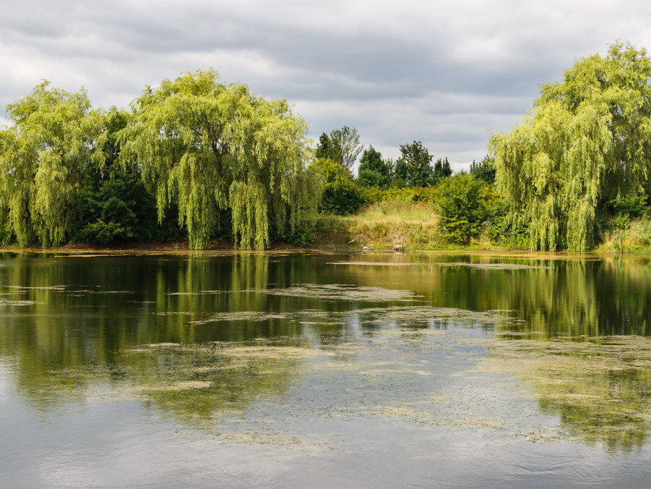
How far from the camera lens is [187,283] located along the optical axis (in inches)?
743

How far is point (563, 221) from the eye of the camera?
128 feet

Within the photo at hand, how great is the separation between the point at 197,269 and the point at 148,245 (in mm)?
19426

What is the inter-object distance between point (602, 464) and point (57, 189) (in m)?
40.1

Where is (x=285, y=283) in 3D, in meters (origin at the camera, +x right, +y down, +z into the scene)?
(-1.21, 1.16, 19.36)

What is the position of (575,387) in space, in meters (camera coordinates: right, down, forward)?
(2.72, 1.55, 6.95)

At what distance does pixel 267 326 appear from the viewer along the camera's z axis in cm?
1110

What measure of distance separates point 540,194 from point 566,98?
7822 mm

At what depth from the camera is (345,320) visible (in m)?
11.8

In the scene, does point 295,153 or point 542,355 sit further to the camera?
point 295,153

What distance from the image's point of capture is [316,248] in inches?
1694

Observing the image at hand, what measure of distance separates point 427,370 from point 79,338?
213 inches

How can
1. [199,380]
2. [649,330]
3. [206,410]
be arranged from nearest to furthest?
[206,410], [199,380], [649,330]

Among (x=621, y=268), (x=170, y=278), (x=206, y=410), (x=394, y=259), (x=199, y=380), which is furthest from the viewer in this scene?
(x=394, y=259)

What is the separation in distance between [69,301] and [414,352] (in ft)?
29.2

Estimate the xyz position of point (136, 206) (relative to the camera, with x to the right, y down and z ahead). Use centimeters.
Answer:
(-1254, -251, 4299)

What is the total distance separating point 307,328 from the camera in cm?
1099

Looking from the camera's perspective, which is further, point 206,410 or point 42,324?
point 42,324

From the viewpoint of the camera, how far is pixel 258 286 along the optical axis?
18.3 m

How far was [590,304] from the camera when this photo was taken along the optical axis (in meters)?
14.1

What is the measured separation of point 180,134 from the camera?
4042cm

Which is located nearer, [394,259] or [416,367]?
[416,367]

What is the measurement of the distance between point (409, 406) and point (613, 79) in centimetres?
4069
